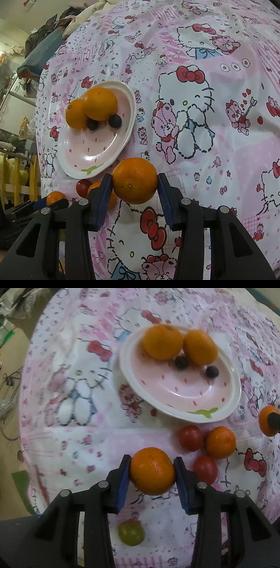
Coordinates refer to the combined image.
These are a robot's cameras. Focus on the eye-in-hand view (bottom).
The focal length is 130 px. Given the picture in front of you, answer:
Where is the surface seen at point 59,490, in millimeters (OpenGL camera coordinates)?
(-96, -72, -122)

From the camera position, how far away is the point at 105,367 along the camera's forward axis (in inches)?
6.44

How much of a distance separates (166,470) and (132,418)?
0.09 m

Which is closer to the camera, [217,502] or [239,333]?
[217,502]

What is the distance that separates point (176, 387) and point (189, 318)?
0.674 ft

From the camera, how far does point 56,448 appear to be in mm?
133

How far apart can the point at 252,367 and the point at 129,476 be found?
31.4 centimetres

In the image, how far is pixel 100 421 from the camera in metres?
0.15

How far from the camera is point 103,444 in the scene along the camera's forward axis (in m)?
0.15

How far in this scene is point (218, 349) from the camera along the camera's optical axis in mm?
188

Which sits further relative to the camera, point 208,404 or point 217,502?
point 208,404

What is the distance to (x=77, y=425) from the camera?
0.473ft

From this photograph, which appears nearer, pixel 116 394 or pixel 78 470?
pixel 78 470

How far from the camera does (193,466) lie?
0.502 ft

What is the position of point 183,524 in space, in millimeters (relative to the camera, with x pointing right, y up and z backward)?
(51, -121, -127)

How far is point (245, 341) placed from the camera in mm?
222

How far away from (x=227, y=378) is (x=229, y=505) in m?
0.21
